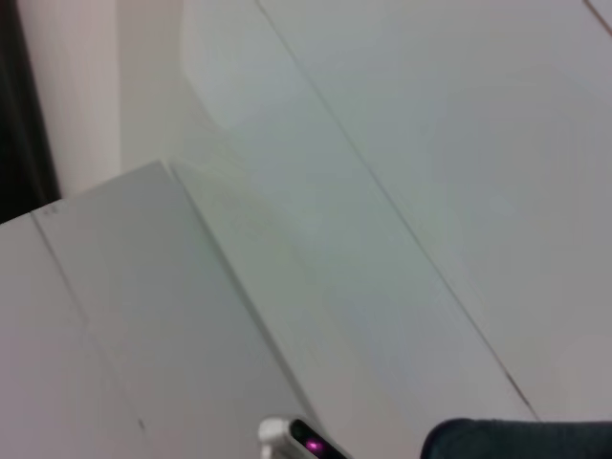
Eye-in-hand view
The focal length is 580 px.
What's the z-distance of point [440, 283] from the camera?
around 77.4cm

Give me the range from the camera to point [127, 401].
around 140.8cm

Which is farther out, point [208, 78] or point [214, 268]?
point [214, 268]

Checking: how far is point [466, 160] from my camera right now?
around 62.9cm

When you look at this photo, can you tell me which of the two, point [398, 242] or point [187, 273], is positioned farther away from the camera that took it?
point [187, 273]

